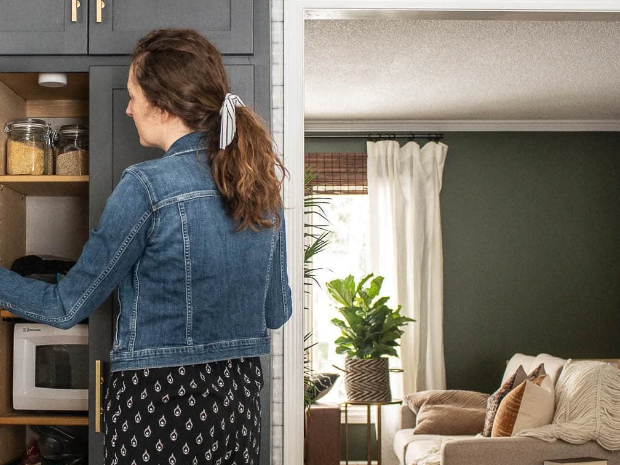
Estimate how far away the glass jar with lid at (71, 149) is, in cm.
286.5
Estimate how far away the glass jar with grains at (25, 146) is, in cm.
284.4
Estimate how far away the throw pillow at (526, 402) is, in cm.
494.1
